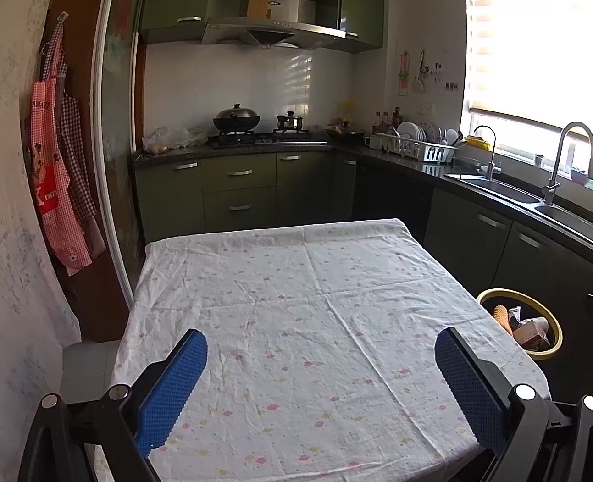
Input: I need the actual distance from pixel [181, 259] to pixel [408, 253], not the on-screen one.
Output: Around 48.9 cm, point to point.
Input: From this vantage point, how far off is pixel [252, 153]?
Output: Approximately 164.2 cm.
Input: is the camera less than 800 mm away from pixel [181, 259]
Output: yes
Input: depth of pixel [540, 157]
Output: Maybe 100.9 cm.
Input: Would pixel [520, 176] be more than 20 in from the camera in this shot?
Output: yes
